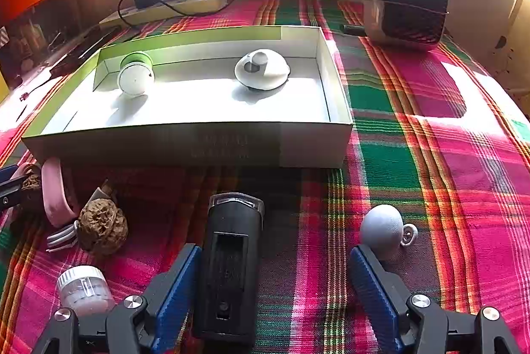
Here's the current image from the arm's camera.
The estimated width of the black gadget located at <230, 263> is 2.4 centimetres.
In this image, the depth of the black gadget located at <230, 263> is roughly 10.2 centimetres.
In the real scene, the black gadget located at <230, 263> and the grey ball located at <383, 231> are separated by 6.7 centimetres, point to point.
